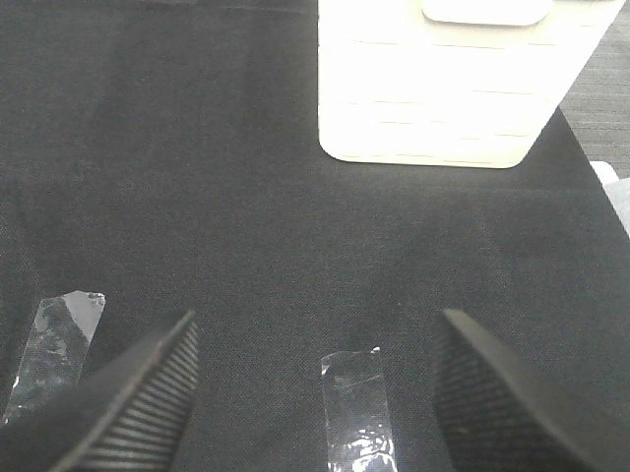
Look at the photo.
[request] I need the actual distance from the spot at (368, 436) to the spot at (160, 181), not the on-screen one. I need it in m. Just the number.
[reply] 0.286
[request] Can you tell how far the spot at (160, 181) is from the camera in m? Just the number.
[reply] 0.460
[request] Please verify whether the lens is less than 0.2 m from the spot at (98, 144). Return a boolean.
[reply] False
[request] Roughly how much farther back than the spot at (71, 212) is the spot at (158, 36) in m? Just the number.
[reply] 0.172
[request] Quick one: the spot at (27, 92) nearer the lens than the spot at (368, 436)? Return a boolean.
[reply] False
